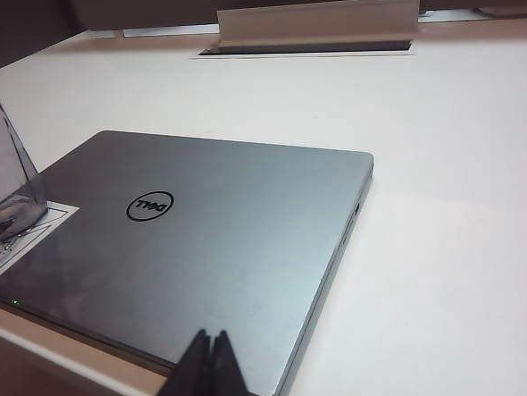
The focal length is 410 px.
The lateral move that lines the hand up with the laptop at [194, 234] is 0.037 m to the left.
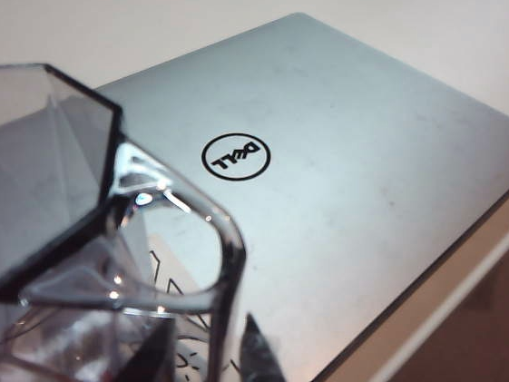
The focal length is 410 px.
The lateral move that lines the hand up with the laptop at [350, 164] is 0.065 m to the right.
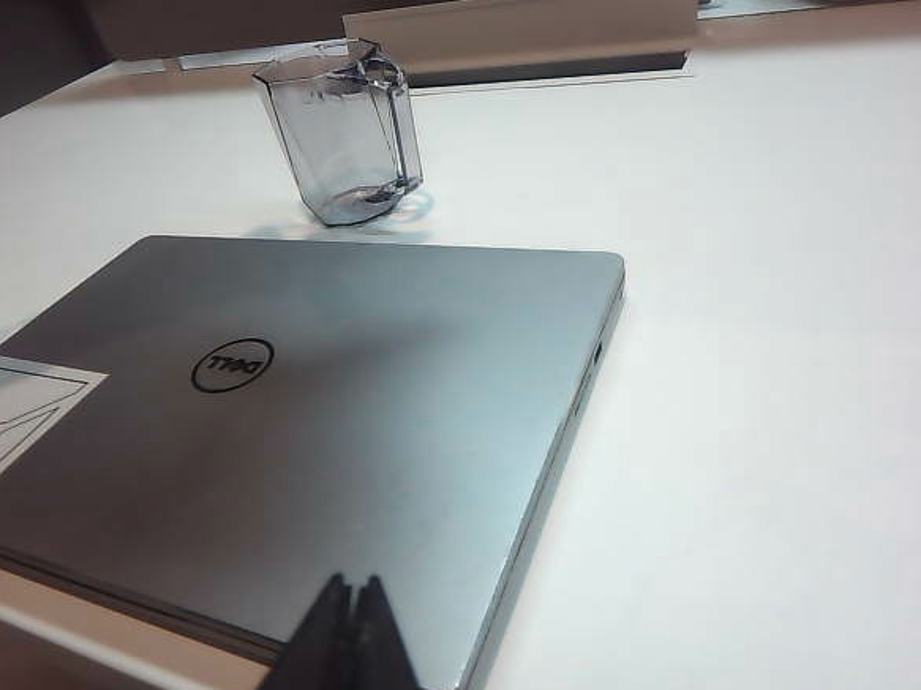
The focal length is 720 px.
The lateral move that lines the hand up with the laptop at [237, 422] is 0.073 m to the left.
